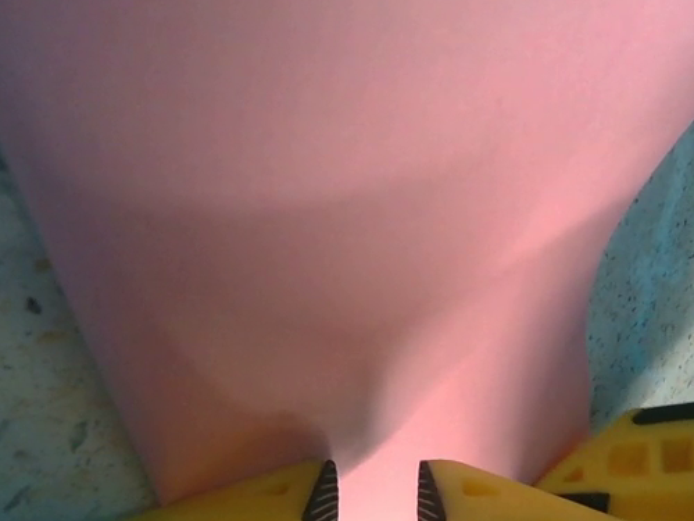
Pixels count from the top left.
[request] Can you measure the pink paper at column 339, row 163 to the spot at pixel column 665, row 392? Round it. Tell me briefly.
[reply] Close to 17 cm.
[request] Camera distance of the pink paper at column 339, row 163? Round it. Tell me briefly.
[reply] It's 7 cm away.
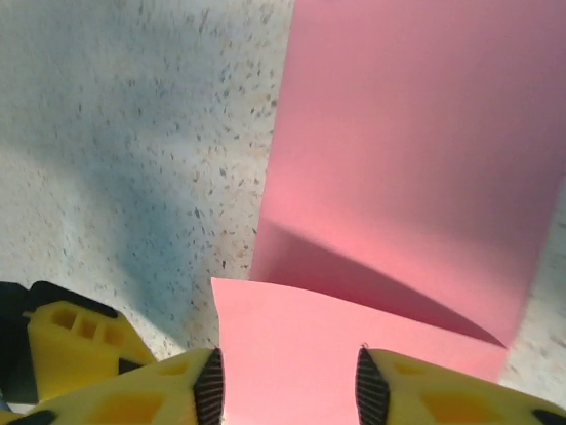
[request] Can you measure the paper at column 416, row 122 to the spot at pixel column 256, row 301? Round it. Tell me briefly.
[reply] Close to 10 cm.
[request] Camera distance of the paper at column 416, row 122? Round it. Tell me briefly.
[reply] It's 13 cm away.
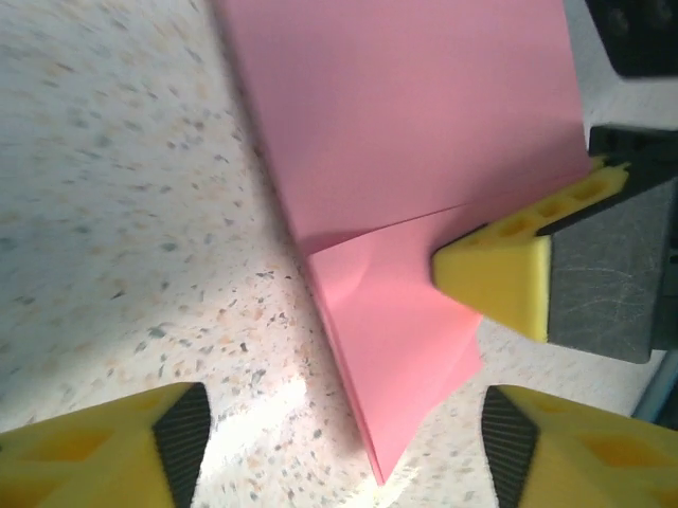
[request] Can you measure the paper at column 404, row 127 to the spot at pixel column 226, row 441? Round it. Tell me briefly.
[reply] Close to 12 cm.
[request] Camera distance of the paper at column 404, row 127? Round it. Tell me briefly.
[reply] It's 14 cm away.
